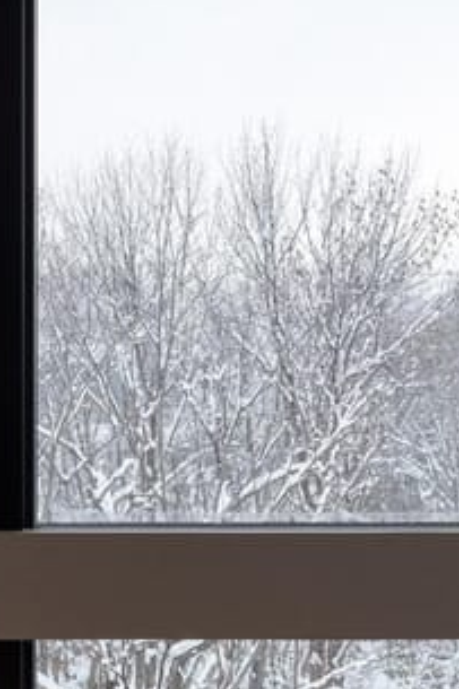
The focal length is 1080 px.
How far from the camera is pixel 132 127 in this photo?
279 cm

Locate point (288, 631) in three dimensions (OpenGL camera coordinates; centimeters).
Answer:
(14, -69, -258)

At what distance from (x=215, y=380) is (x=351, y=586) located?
607 millimetres

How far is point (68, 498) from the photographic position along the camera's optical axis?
2692 mm

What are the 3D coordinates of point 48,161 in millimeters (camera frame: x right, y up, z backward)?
(-460, 461, -2766)

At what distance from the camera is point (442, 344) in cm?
278

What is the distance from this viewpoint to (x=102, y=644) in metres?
2.68

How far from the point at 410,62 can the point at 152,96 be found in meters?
0.66

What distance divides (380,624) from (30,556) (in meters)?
0.86

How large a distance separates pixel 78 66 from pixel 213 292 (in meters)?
0.67

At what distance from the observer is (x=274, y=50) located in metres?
2.85

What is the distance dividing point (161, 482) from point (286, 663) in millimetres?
559

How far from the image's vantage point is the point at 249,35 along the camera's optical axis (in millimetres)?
2844

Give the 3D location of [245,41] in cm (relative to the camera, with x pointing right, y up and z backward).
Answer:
(4, 76, -284)

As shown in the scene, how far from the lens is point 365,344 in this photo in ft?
9.08

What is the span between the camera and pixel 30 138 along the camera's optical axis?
9.03 feet

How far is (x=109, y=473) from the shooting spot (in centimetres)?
270

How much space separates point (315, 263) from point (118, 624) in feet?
3.36
